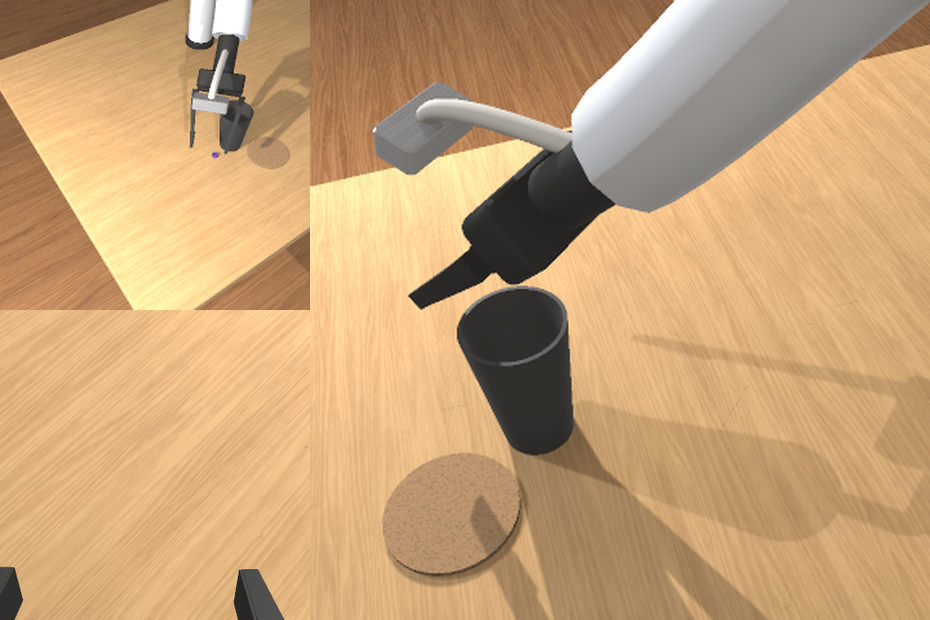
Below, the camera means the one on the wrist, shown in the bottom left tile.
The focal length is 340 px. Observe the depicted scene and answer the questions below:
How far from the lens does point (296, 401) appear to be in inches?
8.91

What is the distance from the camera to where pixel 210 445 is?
0.21 metres

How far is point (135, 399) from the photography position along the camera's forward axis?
8.92 inches

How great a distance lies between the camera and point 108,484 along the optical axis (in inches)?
8.02

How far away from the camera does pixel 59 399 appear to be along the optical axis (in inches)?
8.93

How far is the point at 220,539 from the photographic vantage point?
0.19 metres

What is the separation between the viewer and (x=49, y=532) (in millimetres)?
192

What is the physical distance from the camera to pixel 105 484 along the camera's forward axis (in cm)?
20.4

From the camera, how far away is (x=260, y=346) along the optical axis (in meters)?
0.24
